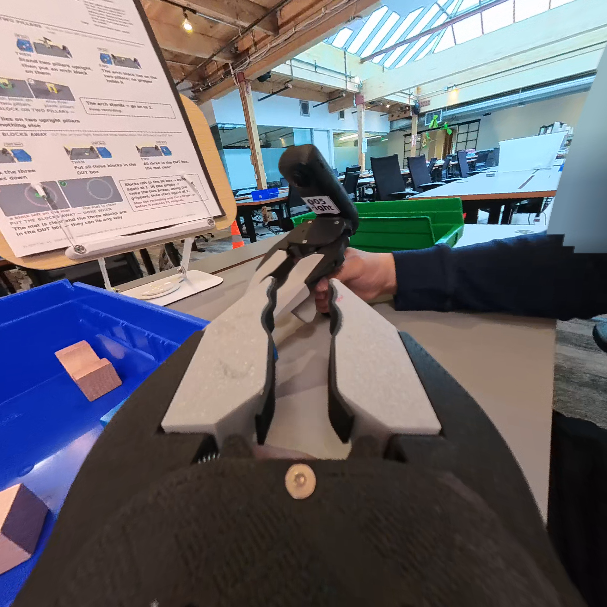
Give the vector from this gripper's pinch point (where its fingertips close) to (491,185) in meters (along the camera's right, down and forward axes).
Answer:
(1.315, -0.811, 1.628)

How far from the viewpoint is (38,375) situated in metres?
0.287

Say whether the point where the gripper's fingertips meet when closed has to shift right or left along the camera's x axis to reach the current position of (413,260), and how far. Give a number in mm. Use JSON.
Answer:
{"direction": "right", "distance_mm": 135}

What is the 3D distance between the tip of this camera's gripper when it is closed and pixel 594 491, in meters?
0.379

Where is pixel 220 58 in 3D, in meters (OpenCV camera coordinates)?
(-1.592, -4.714, 4.903)

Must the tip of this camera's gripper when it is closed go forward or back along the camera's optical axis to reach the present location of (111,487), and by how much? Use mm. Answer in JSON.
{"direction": "back", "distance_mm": 101}

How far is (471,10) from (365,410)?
723.6cm

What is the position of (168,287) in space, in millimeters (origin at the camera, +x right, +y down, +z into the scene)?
(-272, -33, 515)

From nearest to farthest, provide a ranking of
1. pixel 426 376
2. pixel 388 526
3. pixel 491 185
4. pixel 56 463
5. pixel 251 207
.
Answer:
pixel 388 526
pixel 426 376
pixel 56 463
pixel 491 185
pixel 251 207

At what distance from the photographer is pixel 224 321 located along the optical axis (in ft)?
0.323

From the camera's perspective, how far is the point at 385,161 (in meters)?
2.312

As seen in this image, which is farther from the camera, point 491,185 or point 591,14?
point 591,14

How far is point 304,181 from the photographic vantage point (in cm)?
25.5

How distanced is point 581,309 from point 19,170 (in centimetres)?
67.5

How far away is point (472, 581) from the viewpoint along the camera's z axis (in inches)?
1.52

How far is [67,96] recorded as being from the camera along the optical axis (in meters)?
0.345

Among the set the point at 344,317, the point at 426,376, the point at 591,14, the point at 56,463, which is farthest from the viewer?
the point at 591,14

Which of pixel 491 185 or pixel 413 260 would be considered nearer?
pixel 413 260

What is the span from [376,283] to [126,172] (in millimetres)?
405

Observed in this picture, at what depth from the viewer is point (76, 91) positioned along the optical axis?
35.2cm

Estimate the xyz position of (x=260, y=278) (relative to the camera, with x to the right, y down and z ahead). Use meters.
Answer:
(-0.046, -0.026, 0.271)

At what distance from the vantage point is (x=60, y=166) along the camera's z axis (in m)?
0.339

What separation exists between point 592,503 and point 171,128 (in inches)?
28.83

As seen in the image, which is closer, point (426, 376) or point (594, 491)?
point (426, 376)

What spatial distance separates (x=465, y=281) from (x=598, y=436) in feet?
0.851

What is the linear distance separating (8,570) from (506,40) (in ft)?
26.521

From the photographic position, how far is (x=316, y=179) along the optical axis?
0.245 m
